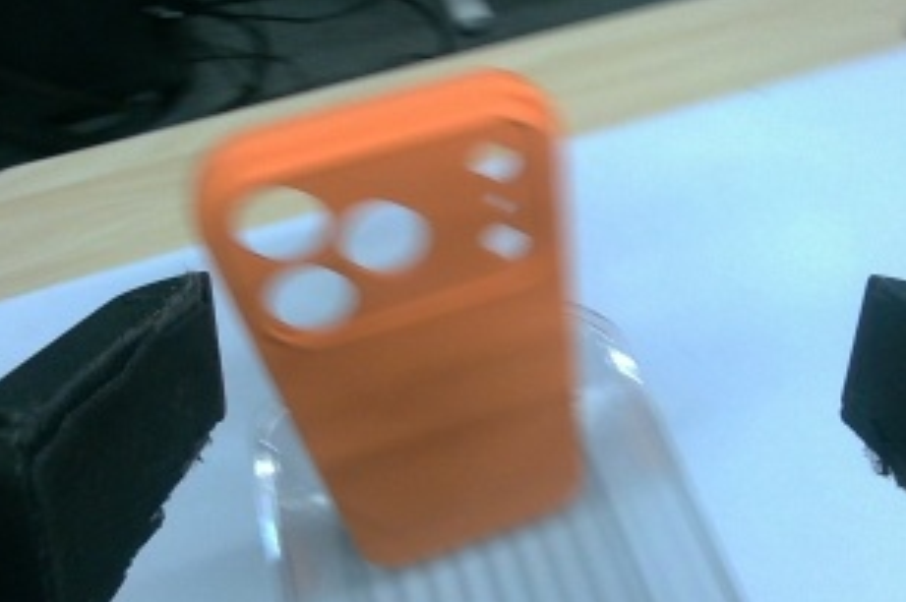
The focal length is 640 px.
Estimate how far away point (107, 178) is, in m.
0.333
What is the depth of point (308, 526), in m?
0.223
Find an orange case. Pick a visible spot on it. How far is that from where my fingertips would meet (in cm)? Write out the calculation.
Where the fingertips would meet: at (529, 296), depth ≈ 11.4 cm
Orange case: at (426, 385), depth ≈ 16.2 cm
Ahead = object depth − fingertip depth = 16.2 − 11.4 = 4.8 cm
Right of the fingertips ≈ -2.2 cm
Down from the fingertips ≈ 2.6 cm
Straight-line distance = √(ahead² + right² + down²) = √(4.8² + (-2.2)² + 2.6²) = 5.9 cm
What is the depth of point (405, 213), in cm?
28.7
